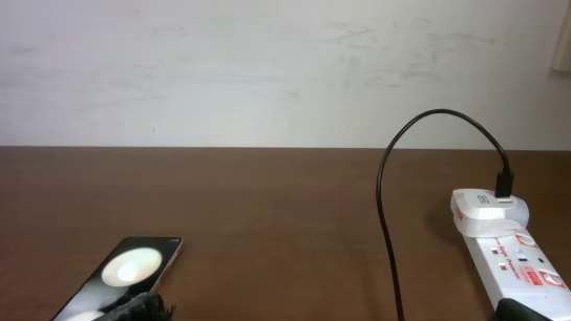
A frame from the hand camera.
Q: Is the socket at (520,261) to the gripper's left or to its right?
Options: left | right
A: right
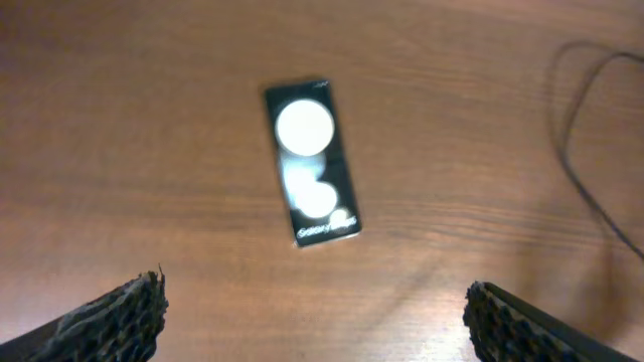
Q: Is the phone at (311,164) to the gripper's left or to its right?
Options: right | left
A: left
